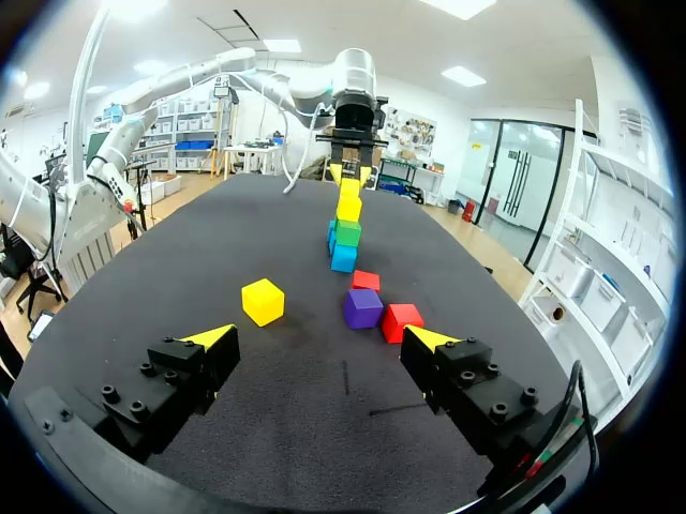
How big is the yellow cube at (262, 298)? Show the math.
Actual span: about 4.1 cm
Opposite edges: (254, 282), (273, 320)
Span in the image = sqrt((273 - 254)^2 + (320 - 282)^2) = 42 px
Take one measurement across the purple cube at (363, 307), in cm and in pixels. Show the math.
Actual span: about 4.0 cm
Opposite edges: (363, 289), (363, 328)
Span in the image = 328 - 289 = 39 px
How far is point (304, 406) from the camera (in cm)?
14.0
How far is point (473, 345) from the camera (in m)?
0.065
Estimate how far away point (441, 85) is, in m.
3.235
